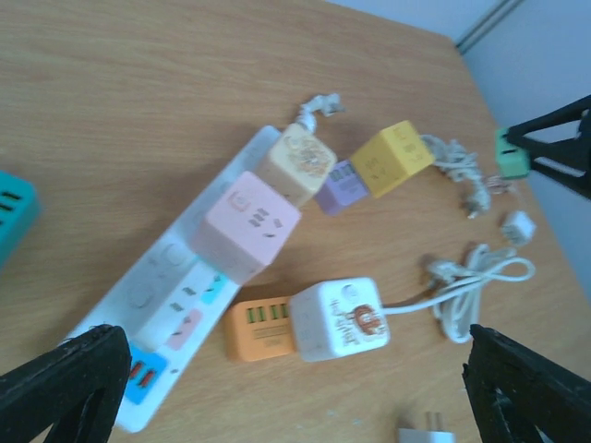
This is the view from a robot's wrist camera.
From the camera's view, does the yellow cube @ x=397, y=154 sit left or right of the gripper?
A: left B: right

B

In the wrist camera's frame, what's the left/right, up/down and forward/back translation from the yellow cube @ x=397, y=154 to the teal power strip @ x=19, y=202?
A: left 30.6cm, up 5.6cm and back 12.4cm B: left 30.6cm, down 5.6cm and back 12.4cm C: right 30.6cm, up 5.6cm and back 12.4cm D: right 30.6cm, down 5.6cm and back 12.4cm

B

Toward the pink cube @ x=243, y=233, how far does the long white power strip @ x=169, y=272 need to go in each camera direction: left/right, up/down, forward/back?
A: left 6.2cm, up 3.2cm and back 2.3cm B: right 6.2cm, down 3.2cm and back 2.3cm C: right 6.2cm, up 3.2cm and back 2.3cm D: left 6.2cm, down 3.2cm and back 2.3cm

C

